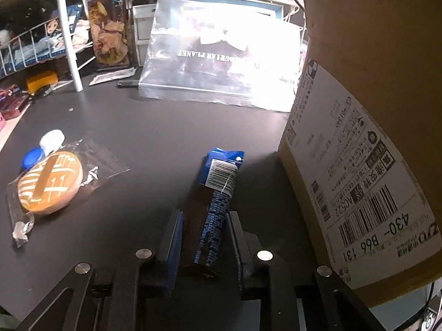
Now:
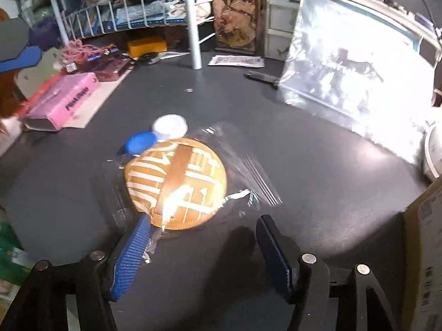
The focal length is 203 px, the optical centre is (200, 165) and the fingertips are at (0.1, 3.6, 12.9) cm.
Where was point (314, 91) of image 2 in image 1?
[171, 80]
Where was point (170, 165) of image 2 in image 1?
[43, 169]
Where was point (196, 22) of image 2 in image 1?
[73, 51]
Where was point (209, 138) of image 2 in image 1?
[81, 143]
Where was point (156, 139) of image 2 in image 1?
[42, 153]
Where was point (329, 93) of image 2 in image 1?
[186, 78]
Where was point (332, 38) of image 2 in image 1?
[189, 31]
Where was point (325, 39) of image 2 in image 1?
[181, 34]
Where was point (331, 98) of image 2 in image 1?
[188, 81]
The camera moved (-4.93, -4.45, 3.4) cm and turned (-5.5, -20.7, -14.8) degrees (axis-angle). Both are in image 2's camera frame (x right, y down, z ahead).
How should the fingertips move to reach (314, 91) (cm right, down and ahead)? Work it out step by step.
In image 1: (171, 80)
Lens distortion: too large to triangulate
Depth by eye ≈ 19.6 cm
Right of the camera ≈ 13.2 cm
Down from the camera ≈ -8.6 cm
From the fingertips = (right, down, depth) - fingertips = (13.2, -8.6, 19.6) - (0.1, 3.6, 12.9) = (13.1, -12.2, 6.7) cm
Is that point where the fingertips would close? no
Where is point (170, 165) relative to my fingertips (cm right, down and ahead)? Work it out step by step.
In image 1: (43, 169)
Lens distortion: too large to triangulate
Depth by eye ≈ 13.5 cm
Right of the camera = (x - centre x) · depth / focal length = (170 - 200) · 13.5 / 203 = -2.0 cm
Down from the camera = (y - centre y) · depth / focal length = (165 - 165) · 13.5 / 203 = 0.0 cm
From the fingertips = (right, down, depth) - fingertips = (-2.0, 0.0, 13.5) - (0.1, 3.6, 12.9) = (-2.1, -3.6, 0.6) cm
Is that point where the fingertips would close? no
